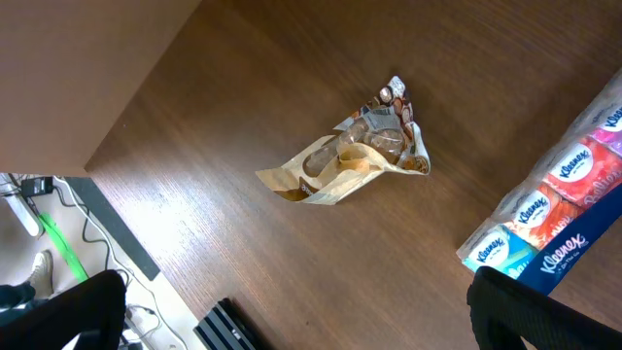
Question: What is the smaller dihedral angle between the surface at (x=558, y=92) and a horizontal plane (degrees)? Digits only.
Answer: 0

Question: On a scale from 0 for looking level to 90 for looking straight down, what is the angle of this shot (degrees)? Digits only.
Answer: 71

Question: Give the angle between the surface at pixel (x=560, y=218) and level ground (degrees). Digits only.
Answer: 9

